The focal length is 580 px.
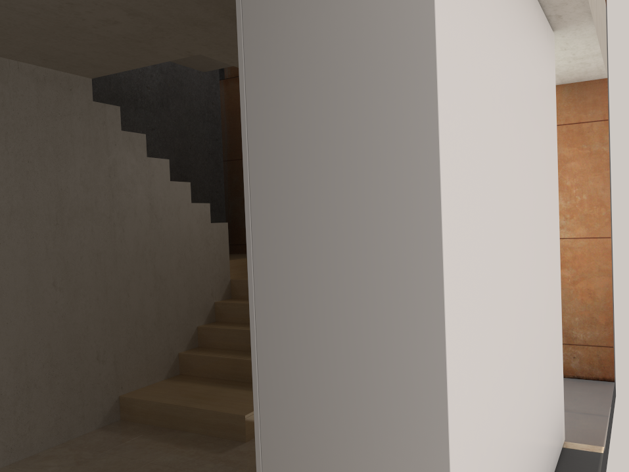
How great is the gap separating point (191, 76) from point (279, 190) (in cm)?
506

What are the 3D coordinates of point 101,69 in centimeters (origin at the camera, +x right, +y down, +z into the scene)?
(-144, -112, 396)

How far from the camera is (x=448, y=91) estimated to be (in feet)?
4.99

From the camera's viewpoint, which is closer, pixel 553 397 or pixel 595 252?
pixel 553 397

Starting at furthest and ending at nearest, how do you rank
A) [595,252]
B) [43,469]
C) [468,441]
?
[595,252] → [43,469] → [468,441]

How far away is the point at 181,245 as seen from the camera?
16.3 feet

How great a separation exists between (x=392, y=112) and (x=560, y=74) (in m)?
3.71

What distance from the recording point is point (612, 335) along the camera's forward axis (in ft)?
16.0

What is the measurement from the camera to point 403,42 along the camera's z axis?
148 centimetres

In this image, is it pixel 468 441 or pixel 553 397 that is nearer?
pixel 468 441

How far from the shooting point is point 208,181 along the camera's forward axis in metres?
6.53

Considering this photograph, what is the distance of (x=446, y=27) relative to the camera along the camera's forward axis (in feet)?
4.98

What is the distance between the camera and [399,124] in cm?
149

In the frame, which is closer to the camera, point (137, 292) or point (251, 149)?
point (251, 149)

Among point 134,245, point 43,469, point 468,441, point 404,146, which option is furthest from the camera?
point 134,245

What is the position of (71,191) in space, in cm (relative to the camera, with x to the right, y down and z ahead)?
(-167, -31, 402)

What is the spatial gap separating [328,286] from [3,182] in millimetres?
2818

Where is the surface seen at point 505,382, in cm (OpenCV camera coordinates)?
(68, 52, 206)

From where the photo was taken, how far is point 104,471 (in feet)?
11.2

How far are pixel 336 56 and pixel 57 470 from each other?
3.10 meters

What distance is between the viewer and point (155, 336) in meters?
4.67

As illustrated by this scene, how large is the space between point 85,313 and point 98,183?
93 centimetres

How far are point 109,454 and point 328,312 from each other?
2711 millimetres
